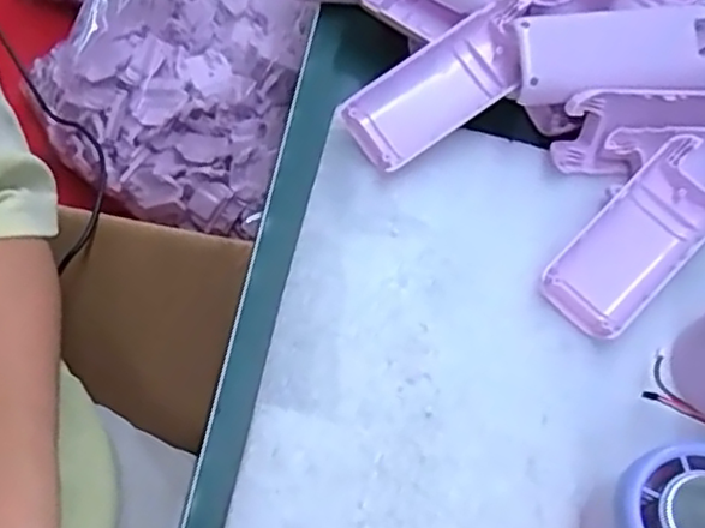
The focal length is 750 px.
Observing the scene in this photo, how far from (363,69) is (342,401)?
195 millimetres

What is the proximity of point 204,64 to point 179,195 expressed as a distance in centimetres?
9.6

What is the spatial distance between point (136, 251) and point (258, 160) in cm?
10.4

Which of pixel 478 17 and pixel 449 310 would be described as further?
pixel 478 17

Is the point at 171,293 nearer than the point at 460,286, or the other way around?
the point at 460,286

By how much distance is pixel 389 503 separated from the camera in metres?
0.307

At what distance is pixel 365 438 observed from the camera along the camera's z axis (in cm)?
31.8

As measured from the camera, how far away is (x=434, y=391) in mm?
333

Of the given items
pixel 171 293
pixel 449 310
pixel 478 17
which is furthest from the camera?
pixel 171 293

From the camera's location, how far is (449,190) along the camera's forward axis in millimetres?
388

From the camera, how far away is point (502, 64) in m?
0.394

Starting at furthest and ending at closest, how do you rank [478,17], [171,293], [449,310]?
[171,293], [478,17], [449,310]

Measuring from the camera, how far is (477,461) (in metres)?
0.322

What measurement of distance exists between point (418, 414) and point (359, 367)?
3.2 centimetres

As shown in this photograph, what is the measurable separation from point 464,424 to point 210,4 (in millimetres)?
384

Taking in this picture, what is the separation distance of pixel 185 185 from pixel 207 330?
10.0 centimetres

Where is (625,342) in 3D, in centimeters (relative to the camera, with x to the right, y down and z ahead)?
(12.0, 3.7, 35.0)

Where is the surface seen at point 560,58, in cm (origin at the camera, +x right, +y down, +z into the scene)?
(9.4, -9.4, 37.2)

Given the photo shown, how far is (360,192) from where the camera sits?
0.381 metres

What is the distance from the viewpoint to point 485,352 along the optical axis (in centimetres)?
34.7

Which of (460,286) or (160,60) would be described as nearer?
(460,286)

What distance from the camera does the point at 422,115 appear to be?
0.387 m

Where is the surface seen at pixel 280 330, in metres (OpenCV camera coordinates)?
(-0.034, 0.031, 0.339)
